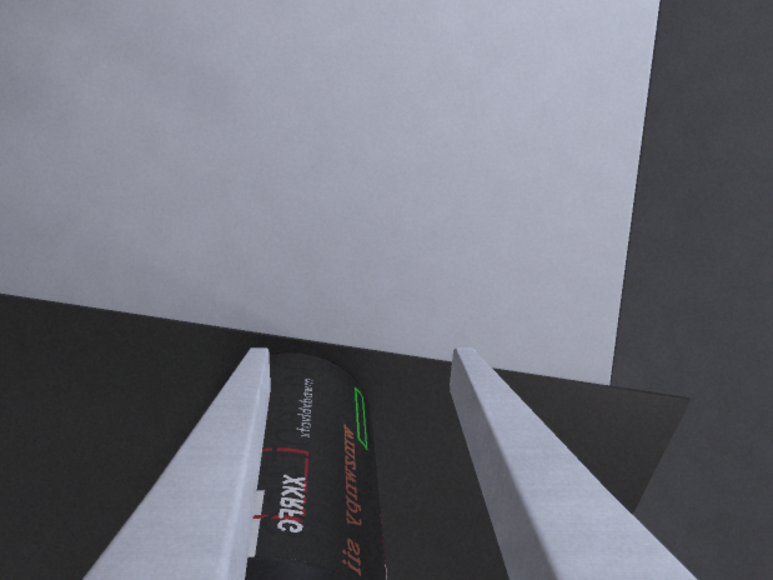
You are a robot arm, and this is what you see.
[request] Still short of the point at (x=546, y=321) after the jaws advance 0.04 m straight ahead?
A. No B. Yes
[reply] B
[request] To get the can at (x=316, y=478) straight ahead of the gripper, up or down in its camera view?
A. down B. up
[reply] A
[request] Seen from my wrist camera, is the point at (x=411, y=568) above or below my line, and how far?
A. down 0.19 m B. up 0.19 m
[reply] A
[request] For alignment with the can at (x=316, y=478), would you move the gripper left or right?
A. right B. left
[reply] B
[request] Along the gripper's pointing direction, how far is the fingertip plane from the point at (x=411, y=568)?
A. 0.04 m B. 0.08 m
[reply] B
